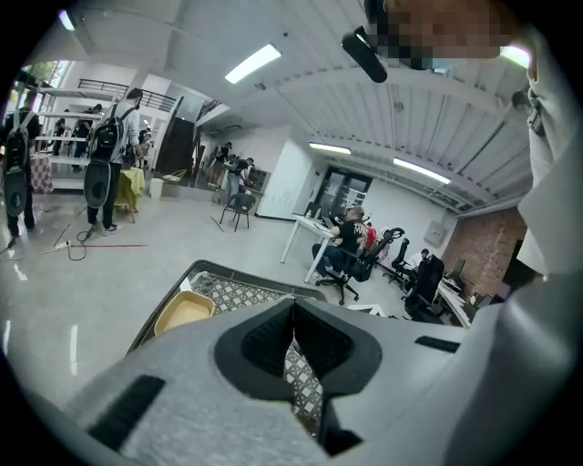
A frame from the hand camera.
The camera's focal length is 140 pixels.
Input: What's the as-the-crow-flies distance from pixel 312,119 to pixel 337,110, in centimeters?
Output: roughly 82.5 cm
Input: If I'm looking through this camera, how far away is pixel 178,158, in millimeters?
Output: That's 4193 mm.
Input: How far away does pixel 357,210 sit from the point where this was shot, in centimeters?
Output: 173.2 cm or so.
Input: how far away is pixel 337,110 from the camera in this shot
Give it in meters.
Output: It's about 2.066 m away.
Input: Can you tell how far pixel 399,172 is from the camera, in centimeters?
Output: Pixel 399,172 sits about 293.0 cm away.
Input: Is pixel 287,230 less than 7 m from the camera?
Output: Yes.
